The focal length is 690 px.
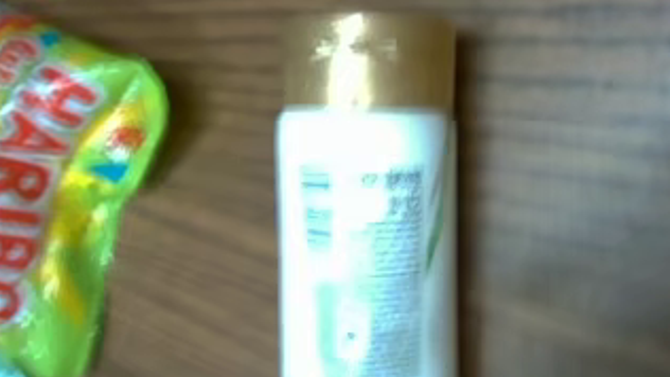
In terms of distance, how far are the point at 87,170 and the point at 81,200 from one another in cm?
1.5

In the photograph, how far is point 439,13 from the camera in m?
0.211

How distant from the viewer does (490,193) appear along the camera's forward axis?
0.668 feet

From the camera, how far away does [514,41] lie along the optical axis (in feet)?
0.657

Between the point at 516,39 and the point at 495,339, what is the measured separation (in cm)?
8.8

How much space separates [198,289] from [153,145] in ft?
0.184

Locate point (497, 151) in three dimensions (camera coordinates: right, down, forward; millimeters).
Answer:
(48, -11, 203)

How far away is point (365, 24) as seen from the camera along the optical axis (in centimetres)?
17.9

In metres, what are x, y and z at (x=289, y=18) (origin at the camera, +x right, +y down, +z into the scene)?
(-0.015, -0.057, 0.235)

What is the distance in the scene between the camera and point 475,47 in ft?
0.674

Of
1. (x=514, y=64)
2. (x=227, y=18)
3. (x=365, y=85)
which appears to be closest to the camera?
(x=365, y=85)

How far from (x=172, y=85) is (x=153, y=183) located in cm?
3.8

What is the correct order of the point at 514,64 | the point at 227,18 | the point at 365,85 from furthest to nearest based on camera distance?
1. the point at 227,18
2. the point at 514,64
3. the point at 365,85

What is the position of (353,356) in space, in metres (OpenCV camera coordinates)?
(0.005, 0.046, 0.184)

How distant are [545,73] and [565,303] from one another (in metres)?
0.066

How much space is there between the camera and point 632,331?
18.5cm

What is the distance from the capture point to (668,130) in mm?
181

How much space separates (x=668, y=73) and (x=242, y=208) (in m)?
0.141

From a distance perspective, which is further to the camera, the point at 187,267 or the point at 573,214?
the point at 187,267

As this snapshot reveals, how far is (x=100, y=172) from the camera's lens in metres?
0.257

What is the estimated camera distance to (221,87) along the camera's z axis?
0.249m

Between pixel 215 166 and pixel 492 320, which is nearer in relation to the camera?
pixel 492 320

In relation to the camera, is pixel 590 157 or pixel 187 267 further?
pixel 187 267
